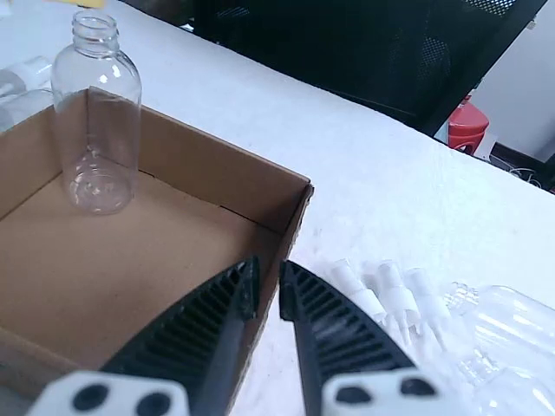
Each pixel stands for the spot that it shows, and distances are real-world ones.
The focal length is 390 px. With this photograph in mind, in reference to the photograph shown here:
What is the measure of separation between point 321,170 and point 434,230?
0.346ft

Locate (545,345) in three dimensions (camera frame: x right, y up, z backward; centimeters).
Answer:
(18.6, -9.8, -26.8)

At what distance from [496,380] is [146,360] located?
0.236 metres

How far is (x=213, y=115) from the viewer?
36.6cm

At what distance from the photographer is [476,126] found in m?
1.190

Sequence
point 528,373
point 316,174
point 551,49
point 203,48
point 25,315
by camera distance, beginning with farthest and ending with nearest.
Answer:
point 551,49 > point 203,48 > point 316,174 > point 528,373 > point 25,315

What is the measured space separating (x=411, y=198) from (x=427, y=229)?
0.119ft

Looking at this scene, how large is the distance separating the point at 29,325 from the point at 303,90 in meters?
0.359

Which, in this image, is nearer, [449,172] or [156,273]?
[156,273]

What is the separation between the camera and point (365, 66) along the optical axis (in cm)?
54.6

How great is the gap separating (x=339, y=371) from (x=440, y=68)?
52.9 centimetres

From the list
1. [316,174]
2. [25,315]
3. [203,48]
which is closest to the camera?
[25,315]

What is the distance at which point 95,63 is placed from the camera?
0.174 meters

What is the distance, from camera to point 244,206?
25.7cm

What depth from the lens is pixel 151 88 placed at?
1.221ft

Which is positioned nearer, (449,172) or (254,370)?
(254,370)

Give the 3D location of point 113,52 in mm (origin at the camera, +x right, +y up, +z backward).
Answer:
(-70, 66, -174)

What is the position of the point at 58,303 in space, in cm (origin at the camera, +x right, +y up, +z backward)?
(-10.7, -5.0, -19.7)

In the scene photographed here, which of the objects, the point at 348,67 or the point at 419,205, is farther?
the point at 348,67

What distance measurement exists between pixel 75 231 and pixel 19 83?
6.94 inches

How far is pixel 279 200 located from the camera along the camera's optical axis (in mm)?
241

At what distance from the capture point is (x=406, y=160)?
0.396m

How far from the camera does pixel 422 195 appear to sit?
35.7cm
